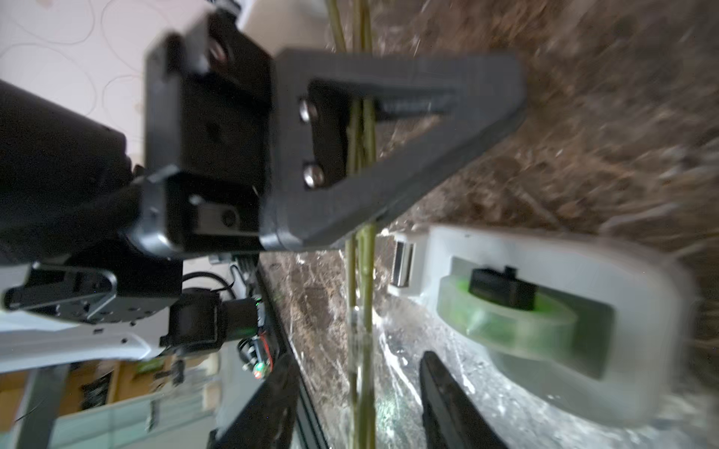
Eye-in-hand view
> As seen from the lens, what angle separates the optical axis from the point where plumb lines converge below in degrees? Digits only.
52
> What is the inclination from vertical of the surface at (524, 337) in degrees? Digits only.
57
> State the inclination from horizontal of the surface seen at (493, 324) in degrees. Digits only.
10
